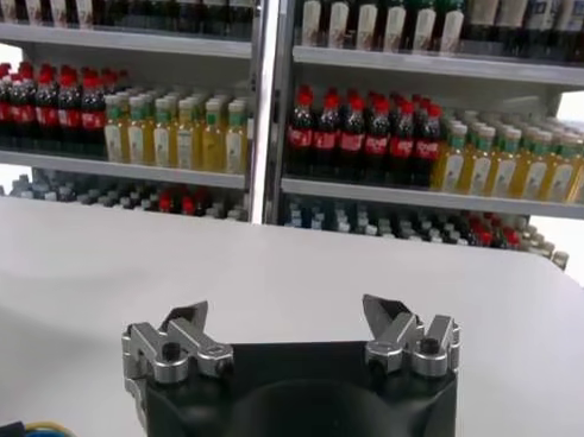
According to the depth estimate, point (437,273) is 53.5 cm from the camera.
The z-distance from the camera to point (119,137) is 113.8 cm.
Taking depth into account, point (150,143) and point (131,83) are 39.5 cm apart.
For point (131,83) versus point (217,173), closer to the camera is point (217,173).
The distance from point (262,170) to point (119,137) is 46.1 cm.
